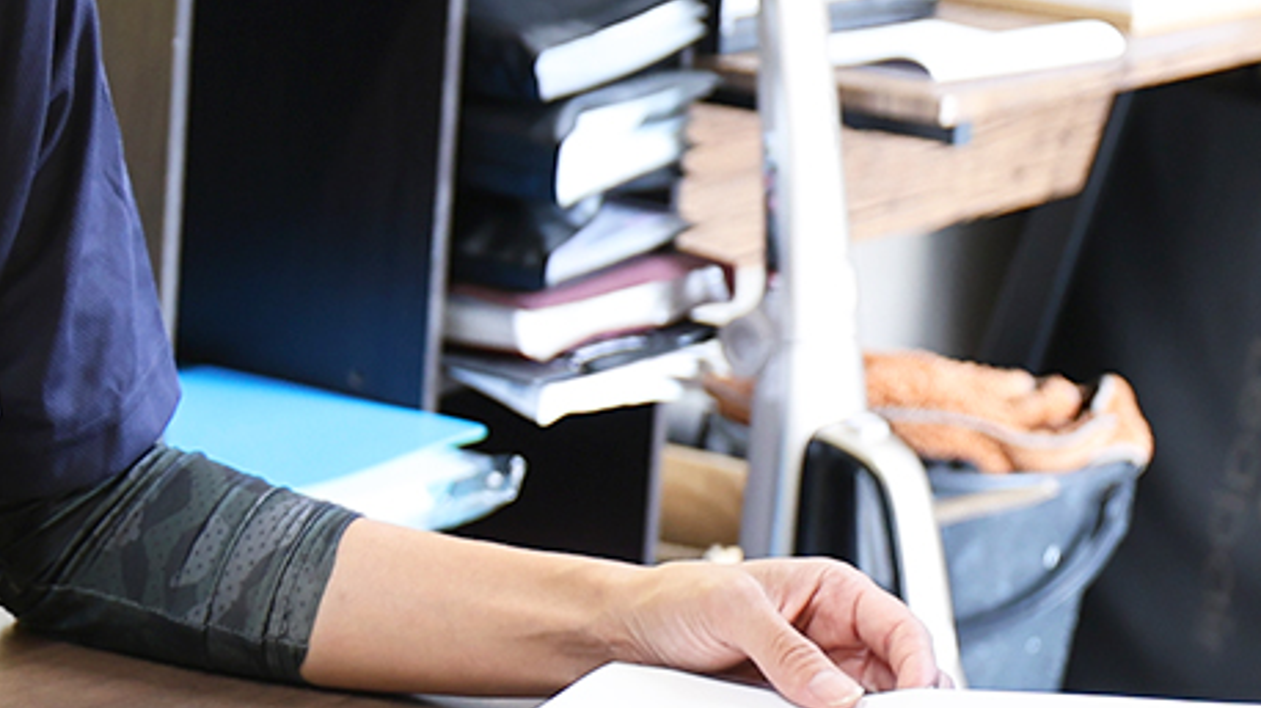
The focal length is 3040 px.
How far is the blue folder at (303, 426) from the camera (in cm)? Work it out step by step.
Opposite edges: (178, 374), (480, 439)
Real span: about 21.3 cm
Span in the image = sqrt((480 - 178)^2 + (439 - 374)^2) = 309 px
Depth = focal length * real span / span in the image = 3040 * 21.3 / 309 = 209.6 cm
